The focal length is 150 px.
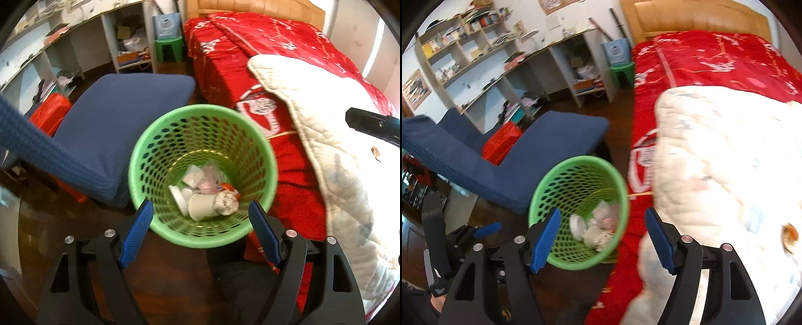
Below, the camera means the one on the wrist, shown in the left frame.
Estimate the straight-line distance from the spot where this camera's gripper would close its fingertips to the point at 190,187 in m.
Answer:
0.343

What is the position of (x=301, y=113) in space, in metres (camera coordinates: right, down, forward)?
(0.187, -0.089, 0.233)

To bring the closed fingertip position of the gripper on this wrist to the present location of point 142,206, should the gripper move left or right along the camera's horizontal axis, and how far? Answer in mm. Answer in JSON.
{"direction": "left", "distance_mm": 41}

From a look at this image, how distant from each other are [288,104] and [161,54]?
58.24 inches

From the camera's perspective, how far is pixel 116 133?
12.24 inches

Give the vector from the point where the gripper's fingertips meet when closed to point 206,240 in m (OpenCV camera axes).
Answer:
(0.009, 0.087, 0.086)

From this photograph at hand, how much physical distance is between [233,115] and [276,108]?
114 mm

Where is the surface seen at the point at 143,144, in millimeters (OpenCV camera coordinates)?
(-111, -34, 285)

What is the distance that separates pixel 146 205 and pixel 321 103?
345 mm

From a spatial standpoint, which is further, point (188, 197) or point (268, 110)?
point (188, 197)

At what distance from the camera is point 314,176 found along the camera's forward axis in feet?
0.696

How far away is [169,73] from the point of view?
1.220m

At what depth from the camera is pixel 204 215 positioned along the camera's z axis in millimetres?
378

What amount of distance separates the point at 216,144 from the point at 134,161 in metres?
0.225

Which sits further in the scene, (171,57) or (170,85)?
(171,57)

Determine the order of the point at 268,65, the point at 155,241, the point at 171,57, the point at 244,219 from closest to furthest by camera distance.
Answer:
the point at 244,219, the point at 268,65, the point at 155,241, the point at 171,57

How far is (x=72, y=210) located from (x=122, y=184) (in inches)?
28.37

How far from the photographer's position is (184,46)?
1.220 meters

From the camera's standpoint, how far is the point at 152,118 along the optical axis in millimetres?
336

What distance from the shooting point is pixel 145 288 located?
18.31 inches

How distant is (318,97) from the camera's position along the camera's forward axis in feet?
0.799

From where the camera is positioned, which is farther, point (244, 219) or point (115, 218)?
point (115, 218)

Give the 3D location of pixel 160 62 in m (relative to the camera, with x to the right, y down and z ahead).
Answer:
(-0.413, -1.018, 1.299)

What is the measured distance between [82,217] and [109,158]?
643mm

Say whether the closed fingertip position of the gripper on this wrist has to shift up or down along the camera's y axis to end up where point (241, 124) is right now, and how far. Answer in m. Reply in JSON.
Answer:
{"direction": "up", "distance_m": 0.109}

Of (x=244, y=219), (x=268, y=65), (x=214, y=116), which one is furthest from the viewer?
(x=268, y=65)

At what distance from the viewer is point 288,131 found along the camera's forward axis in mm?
272
